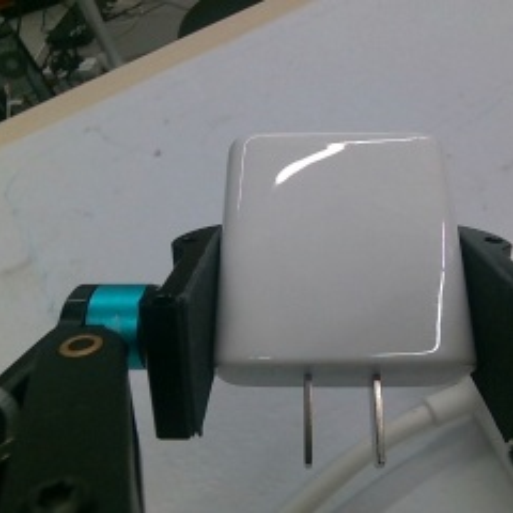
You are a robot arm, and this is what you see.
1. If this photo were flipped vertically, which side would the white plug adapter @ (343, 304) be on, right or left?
right
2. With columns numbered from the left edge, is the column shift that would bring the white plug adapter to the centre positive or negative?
negative
